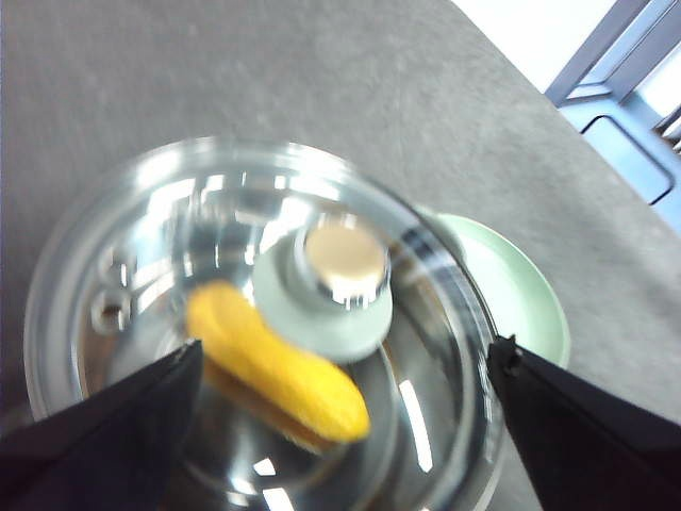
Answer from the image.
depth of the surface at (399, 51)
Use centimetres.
That's 77.1 centimetres.

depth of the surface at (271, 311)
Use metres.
Approximately 0.220 metres.

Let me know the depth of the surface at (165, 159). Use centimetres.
The depth is 28.0 centimetres.

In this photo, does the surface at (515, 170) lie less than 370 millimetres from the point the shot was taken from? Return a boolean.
False

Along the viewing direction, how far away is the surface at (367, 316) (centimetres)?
It's roughly 23.1 centimetres from the lens.

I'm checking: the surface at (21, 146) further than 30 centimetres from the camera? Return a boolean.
True

